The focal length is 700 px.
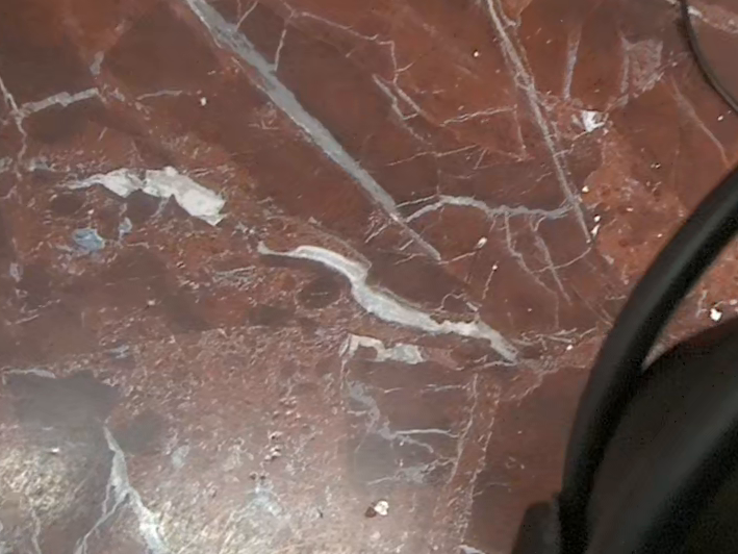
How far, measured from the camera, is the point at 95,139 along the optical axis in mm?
318

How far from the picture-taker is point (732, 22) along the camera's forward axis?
0.333 meters

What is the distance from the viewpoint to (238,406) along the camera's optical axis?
1.113ft

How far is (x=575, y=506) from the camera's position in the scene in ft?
0.293

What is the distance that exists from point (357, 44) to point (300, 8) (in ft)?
0.090

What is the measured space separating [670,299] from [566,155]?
267mm

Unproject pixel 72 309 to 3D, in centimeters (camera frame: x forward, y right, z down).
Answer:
(32.7, -10.9, 0.8)

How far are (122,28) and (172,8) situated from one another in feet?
0.064

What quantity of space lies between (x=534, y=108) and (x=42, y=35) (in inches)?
7.95

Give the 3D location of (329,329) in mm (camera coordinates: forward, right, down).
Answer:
(338, -14, 20)

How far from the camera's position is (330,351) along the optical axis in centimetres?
34.0

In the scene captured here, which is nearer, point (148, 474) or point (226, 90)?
point (226, 90)

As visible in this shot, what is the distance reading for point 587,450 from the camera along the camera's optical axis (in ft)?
0.296

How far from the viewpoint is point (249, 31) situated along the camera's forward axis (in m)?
0.315

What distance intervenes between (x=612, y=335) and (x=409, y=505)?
0.924 feet

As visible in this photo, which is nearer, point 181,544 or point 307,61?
point 307,61

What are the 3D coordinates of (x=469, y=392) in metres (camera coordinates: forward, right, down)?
(0.349, 0.050, 0.051)

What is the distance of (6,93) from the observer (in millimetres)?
313

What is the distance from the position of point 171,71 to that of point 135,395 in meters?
0.123

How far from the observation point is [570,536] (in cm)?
8.6

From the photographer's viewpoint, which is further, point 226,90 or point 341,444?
point 341,444
